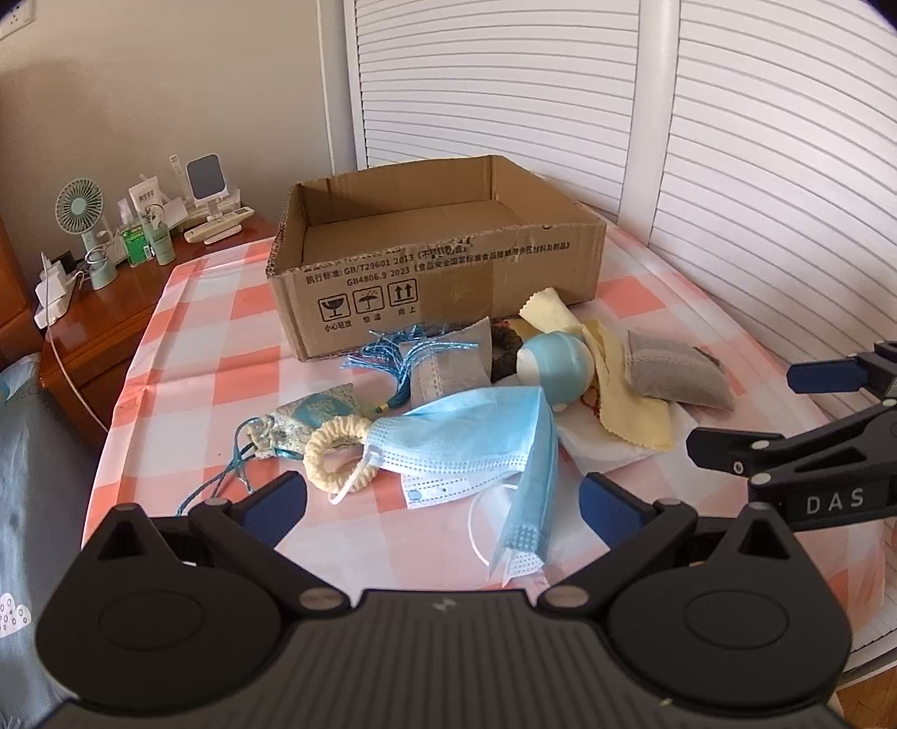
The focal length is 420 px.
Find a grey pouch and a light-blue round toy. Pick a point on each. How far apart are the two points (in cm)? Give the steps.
Grey pouch: at (674, 370), depth ≈ 25.1 cm
Light-blue round toy: at (555, 360), depth ≈ 23.3 cm
Difference across the image ≈ 9.1 cm
Depth difference = 25.1 - 23.3 = 1.8 cm
Total distance = √(difference across the image² + depth difference²) = √(9.1² + 1.8²) = 9.3 cm
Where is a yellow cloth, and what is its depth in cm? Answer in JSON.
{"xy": [630, 416], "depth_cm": 23.5}
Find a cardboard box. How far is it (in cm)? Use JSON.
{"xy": [371, 259], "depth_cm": 25.7}
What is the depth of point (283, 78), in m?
0.738
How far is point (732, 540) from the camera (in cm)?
6.5
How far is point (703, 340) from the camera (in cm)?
30.2
